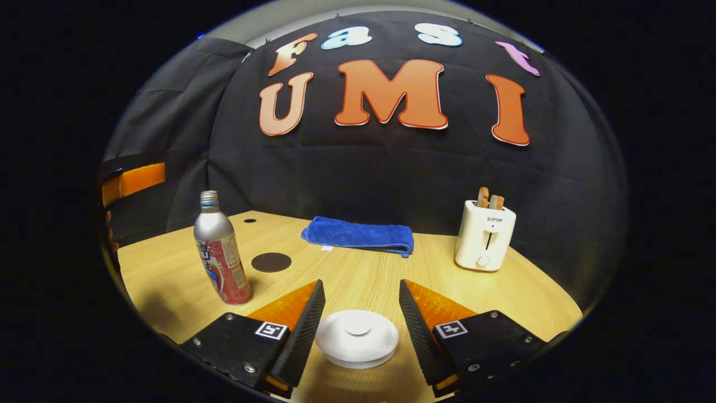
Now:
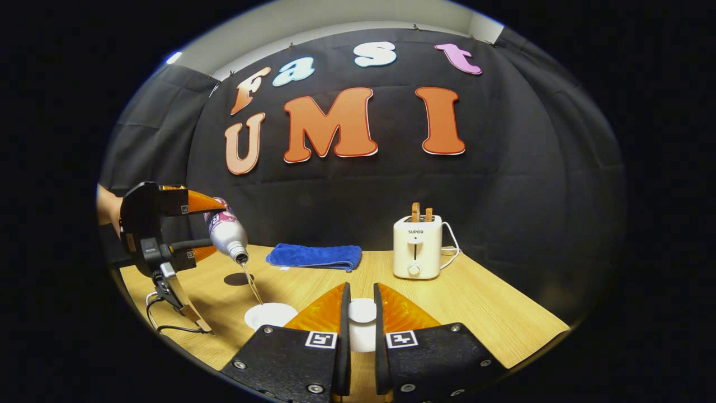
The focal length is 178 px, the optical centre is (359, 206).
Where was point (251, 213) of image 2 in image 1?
[284, 179]
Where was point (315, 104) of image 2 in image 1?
[377, 68]
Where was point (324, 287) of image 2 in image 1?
[384, 275]
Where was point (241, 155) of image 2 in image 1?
[280, 115]
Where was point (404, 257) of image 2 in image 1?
[475, 246]
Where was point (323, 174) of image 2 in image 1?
[381, 143]
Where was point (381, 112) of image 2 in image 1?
[451, 89]
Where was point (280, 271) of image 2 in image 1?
[323, 252]
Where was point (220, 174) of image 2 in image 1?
[250, 136]
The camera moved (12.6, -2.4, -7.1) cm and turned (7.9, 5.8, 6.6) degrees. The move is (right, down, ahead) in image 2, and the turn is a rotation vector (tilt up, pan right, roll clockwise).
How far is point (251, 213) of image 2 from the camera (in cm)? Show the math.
Match in image 1: (284, 179)
Lens distortion: too large to triangulate
Estimated depth: about 71.1 cm
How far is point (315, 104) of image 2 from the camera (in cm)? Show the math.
Match in image 1: (377, 68)
Lens distortion: too large to triangulate
Estimated depth: about 57.3 cm
